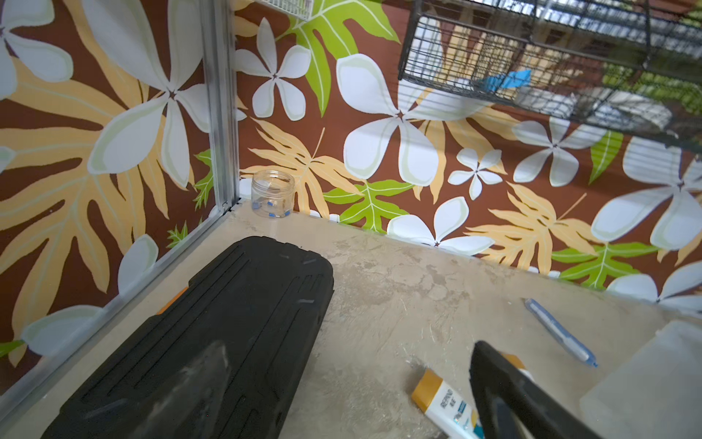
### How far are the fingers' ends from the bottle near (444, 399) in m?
0.227 m

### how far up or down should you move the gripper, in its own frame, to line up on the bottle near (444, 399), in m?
0.185 m down

